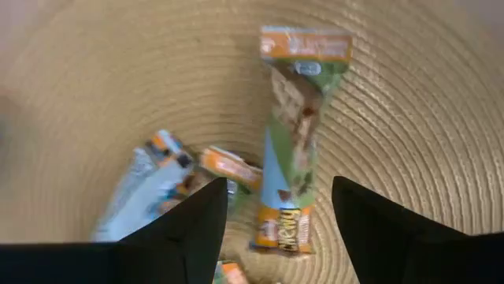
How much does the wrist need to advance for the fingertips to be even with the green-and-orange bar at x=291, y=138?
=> Along the gripper's pointing direction, the green-and-orange bar at x=291, y=138 lies ahead of the fingertips by 3.0 cm.
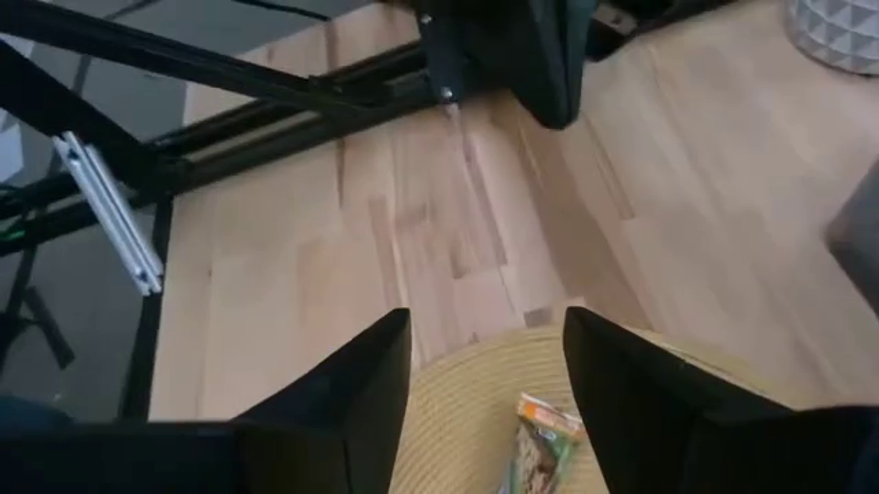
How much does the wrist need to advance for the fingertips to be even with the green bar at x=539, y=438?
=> Along the gripper's pointing direction, the green bar at x=539, y=438 lies ahead of the fingertips by 12.5 cm.
